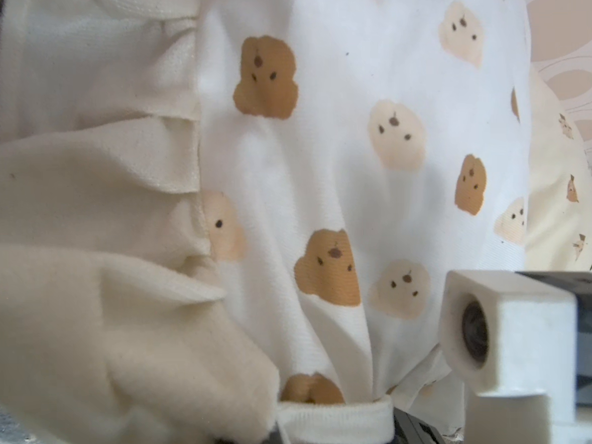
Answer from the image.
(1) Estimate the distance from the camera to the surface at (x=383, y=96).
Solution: 16.5 centimetres, roughly.
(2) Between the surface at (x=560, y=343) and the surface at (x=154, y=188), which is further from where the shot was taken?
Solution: The surface at (x=154, y=188) lies farther out.
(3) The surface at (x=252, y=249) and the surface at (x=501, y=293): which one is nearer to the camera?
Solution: The surface at (x=501, y=293) is closer.
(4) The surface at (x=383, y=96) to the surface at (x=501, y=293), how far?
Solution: Looks like 9.9 centimetres.
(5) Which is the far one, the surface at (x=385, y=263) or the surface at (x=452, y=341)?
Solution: I think the surface at (x=385, y=263).
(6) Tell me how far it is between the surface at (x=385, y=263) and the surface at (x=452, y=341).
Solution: 6.0 centimetres
